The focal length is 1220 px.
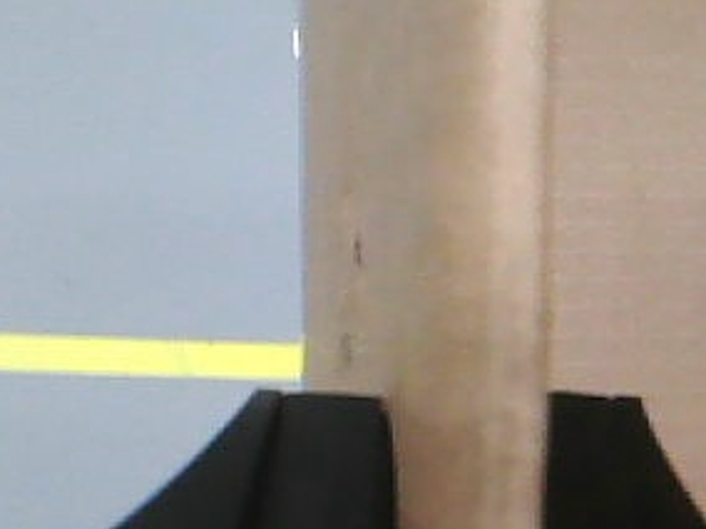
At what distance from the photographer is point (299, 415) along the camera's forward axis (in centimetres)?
10.7

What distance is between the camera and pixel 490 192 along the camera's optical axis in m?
0.087

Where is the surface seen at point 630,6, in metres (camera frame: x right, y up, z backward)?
(0.077, 0.072, -0.336)

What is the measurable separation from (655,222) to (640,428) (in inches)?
9.50

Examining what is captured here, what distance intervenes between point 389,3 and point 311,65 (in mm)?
78

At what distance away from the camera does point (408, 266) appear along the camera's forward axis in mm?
99

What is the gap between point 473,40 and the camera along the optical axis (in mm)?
89

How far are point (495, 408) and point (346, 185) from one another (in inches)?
2.52

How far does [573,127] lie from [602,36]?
27 mm

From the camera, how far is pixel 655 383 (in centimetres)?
33.7

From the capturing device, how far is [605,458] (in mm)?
98

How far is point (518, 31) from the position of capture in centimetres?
8.7

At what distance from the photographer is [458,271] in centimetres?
8.8

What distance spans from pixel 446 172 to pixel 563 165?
0.813 feet

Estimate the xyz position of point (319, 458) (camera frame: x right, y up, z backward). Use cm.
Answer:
(-0.3, -1.5, -9.9)

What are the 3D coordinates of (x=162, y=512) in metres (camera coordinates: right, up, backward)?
(-0.013, -0.018, -0.090)

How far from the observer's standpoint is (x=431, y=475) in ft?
0.301

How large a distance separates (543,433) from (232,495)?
0.94 inches
